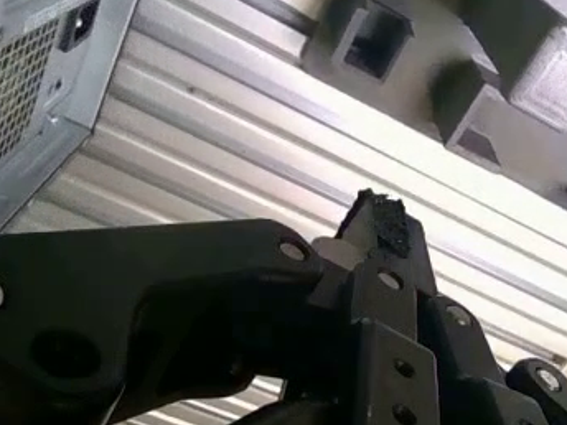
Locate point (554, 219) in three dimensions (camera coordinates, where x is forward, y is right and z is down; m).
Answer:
(0.380, 0.164, 0.004)

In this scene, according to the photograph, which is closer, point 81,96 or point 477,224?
point 81,96

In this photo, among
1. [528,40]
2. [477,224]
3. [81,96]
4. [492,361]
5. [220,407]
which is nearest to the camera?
[492,361]

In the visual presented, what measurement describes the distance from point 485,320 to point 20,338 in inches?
15.26

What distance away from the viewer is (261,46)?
1.142 feet

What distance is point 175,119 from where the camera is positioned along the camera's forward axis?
1.215 feet

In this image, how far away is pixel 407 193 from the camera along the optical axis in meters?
0.379

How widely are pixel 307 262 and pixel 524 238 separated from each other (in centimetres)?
31.4

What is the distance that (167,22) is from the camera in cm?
34.6

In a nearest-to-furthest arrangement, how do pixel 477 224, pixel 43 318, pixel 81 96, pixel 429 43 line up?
pixel 43 318, pixel 429 43, pixel 81 96, pixel 477 224

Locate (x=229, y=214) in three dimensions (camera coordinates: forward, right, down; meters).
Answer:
(0.397, -0.031, 0.002)

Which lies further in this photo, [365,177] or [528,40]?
[365,177]

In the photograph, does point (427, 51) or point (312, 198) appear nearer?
point (427, 51)

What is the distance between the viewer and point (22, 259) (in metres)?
0.082

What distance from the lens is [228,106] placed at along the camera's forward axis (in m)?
0.364

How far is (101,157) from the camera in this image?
0.385 metres

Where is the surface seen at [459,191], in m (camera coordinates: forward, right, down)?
(0.376, 0.103, -0.012)

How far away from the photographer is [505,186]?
1.222 ft

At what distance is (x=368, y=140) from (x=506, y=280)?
13.3 cm

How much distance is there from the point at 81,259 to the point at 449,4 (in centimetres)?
28.2

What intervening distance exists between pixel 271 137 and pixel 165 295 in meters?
0.287

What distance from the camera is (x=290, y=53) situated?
1.141ft

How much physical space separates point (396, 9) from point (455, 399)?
266 mm
